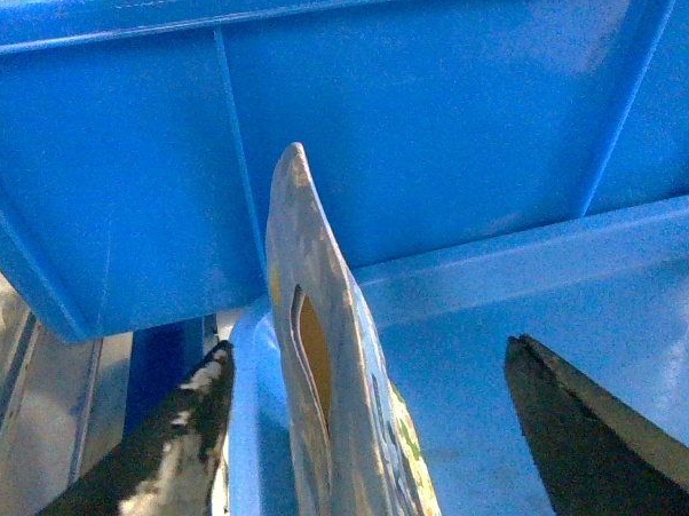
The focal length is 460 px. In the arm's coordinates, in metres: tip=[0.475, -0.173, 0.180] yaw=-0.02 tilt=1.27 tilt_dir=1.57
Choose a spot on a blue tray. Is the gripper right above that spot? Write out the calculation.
Blue tray: pixel (595, 286)
Where the gripper would land: (375, 354)
Error right in the image: about 0.138 m
Error up in the image: about 0.115 m
Image right, in the arm's axes = (cos(yaw), sin(yaw)) = (cos(-0.02), sin(-0.02)) = (1.000, -0.020)
Image up, in the arm's axes = (-sin(yaw), cos(yaw)) = (0.020, 1.000)
Move = error right * image right + error up * image up = 0.138 * (1.000, -0.020) + 0.115 * (0.020, 1.000) = (0.140, 0.112) m
New position = tip + move = (0.475, -0.173) + (0.140, 0.112) = (0.615, -0.061) m
Length of the move = sqrt(0.140^2 + 0.112^2) = 0.179 m
Lined up (within 0.02 m)? 0.179 >= 0.02, so no
